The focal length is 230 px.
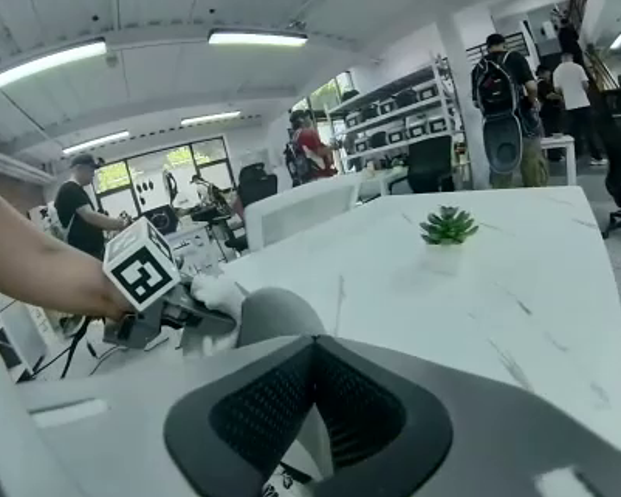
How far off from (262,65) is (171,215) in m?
3.197

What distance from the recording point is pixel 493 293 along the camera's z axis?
22.1 centimetres

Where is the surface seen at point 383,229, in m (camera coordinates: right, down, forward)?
(0.173, -0.043, 0.542)

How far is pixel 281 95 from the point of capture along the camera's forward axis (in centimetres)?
433.6

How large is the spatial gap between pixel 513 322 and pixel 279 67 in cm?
461.2

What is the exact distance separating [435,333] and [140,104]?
4759mm

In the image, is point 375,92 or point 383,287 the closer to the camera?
point 383,287

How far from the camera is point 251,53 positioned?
2.719 meters

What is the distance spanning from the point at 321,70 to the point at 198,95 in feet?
7.687

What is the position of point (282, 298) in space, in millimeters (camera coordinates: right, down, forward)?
(-32, 56, 264)

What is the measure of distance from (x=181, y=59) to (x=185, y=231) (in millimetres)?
2633

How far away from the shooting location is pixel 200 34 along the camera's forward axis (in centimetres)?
180.2

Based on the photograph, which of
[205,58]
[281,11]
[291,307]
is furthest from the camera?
[205,58]

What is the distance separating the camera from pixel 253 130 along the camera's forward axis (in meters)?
5.447

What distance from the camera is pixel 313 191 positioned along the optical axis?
25.96 inches

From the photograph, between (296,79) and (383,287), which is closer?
(383,287)

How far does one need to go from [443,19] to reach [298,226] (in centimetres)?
356.4

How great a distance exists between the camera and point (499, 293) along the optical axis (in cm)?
21.7

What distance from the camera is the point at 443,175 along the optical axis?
1853 millimetres

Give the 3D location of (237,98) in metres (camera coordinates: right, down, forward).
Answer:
(-1.437, -2.869, 3.902)

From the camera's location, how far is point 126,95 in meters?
2.609

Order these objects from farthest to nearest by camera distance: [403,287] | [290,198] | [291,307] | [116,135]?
1. [116,135]
2. [290,198]
3. [403,287]
4. [291,307]

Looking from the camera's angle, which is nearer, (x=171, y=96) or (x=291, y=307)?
(x=291, y=307)
